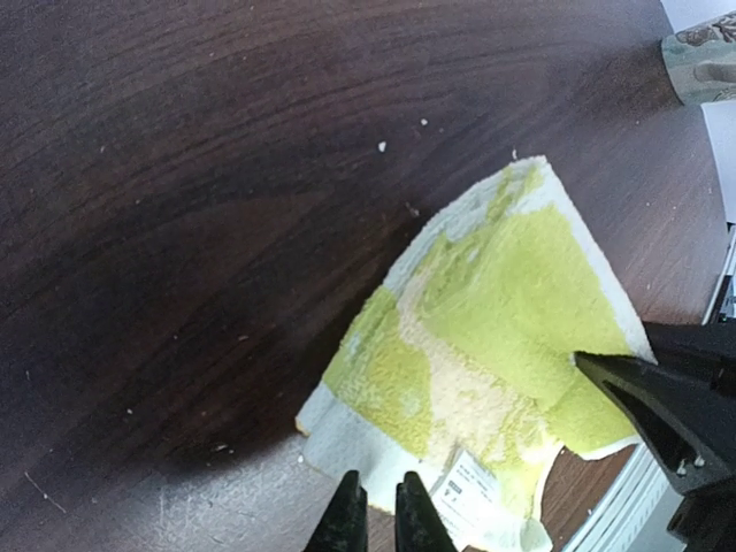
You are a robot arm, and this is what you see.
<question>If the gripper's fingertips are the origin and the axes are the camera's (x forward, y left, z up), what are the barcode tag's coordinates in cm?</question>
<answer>[3.1, -3.1, -2.2]</answer>
